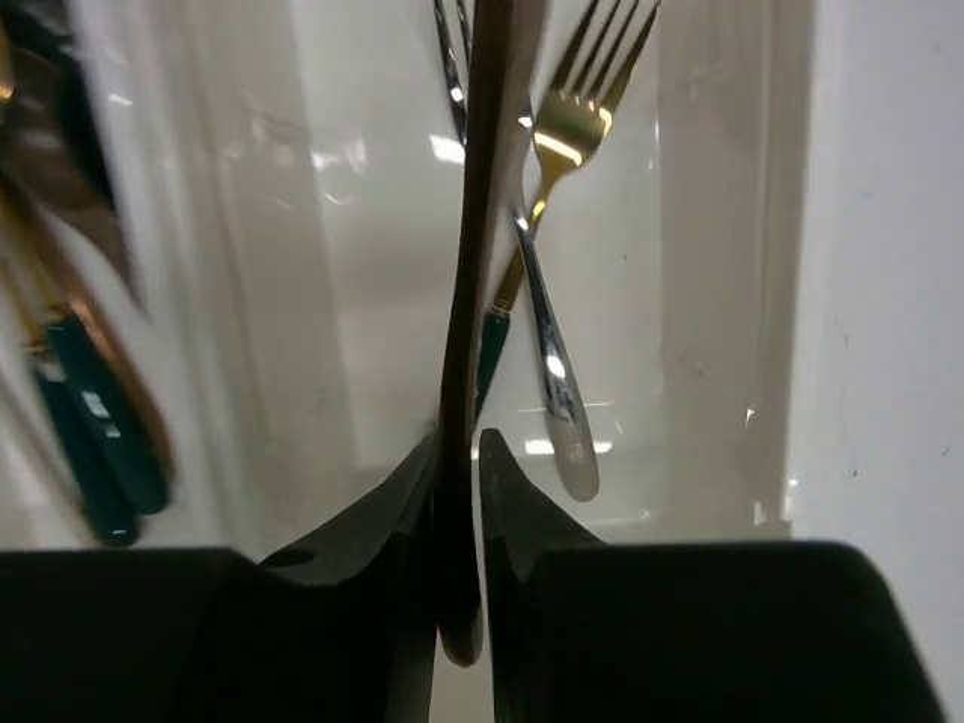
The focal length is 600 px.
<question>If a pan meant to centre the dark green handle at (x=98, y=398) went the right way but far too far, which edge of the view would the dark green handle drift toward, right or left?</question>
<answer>Right.</answer>
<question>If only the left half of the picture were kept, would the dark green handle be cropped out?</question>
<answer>No.</answer>
